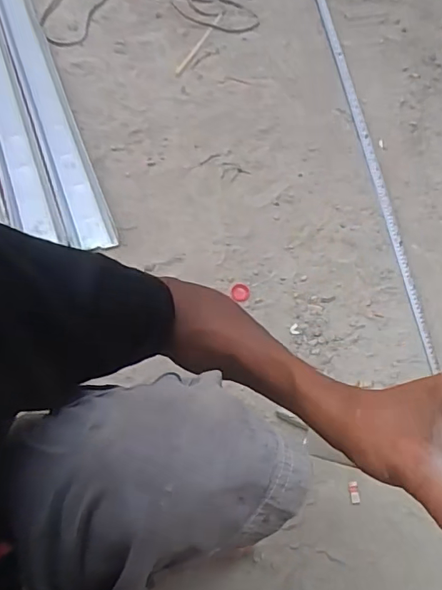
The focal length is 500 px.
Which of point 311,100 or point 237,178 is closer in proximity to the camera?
point 237,178

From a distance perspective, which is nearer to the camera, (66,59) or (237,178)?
(237,178)

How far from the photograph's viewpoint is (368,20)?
4.338 feet

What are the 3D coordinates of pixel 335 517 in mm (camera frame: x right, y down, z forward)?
(163, 313, 654)

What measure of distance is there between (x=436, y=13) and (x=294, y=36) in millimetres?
407

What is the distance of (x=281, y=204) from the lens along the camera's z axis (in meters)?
0.984

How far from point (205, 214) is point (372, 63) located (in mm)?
613

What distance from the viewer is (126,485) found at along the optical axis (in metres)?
0.263

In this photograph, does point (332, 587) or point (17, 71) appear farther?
point (17, 71)

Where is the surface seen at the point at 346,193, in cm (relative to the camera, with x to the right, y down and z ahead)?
(25.9, -19.6, 98.0)

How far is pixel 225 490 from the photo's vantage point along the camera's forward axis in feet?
0.843

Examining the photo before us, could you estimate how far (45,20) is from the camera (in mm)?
1347

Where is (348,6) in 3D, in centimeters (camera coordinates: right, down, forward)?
(36.0, -76.4, 137.1)

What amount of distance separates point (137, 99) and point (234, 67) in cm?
23.9

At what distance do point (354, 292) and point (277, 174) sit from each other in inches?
12.31

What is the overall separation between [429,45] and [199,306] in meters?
1.152

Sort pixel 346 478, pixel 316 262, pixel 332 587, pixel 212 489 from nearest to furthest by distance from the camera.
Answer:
1. pixel 212 489
2. pixel 332 587
3. pixel 346 478
4. pixel 316 262

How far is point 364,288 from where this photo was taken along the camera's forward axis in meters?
0.855

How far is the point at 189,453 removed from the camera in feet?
0.855

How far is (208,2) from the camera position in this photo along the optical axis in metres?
1.372

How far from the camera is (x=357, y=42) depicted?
127.1cm

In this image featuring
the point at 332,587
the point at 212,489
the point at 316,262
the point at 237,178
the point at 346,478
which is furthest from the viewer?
the point at 237,178

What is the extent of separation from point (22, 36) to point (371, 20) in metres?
0.847
